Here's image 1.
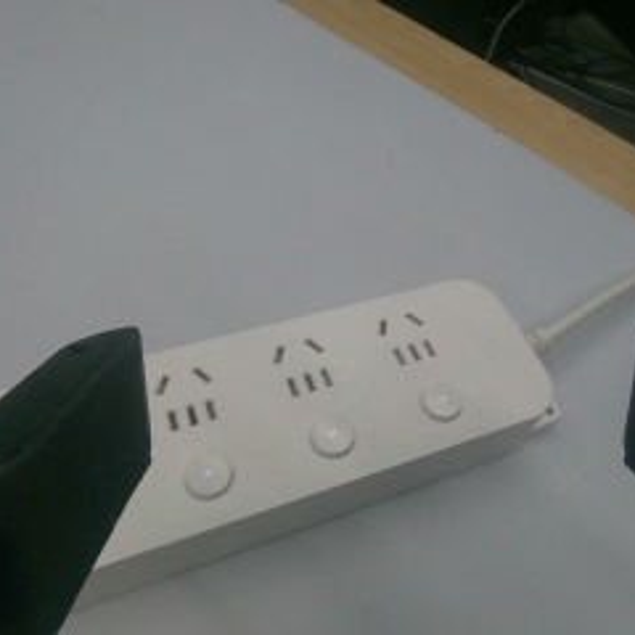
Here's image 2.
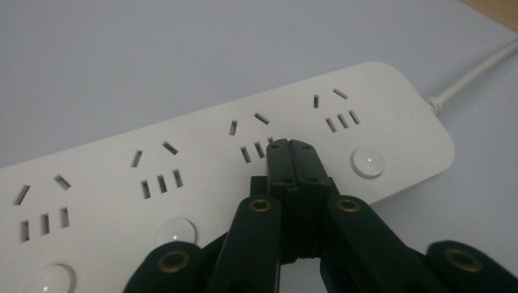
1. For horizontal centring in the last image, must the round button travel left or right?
Left
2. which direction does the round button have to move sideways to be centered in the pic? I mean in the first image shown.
Right
